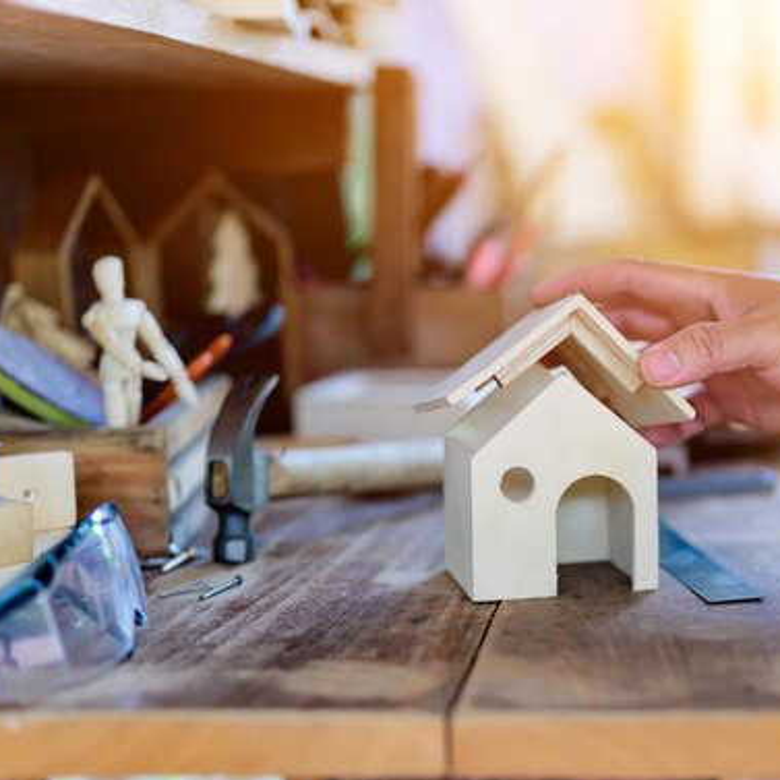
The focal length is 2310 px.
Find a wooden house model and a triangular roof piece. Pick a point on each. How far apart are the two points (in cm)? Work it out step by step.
Wooden house model: pixel (553, 458), depth ~ 104.1 cm
Triangular roof piece: pixel (576, 354), depth ~ 109.4 cm
Offset in the image plane ~ 5.0 cm
Depth offset = 109.4 - 104.1 = 5.3 cm
Distance = sqrt(offset in the image plane**2 + depth offset**2) = sqrt(5.0**2 + 5.3**2) = 7.3 cm
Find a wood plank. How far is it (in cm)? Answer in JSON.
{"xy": [725, 663], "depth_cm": 93.2}
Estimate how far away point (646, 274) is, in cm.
119.0
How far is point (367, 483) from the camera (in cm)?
129.0
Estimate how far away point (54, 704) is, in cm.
88.2
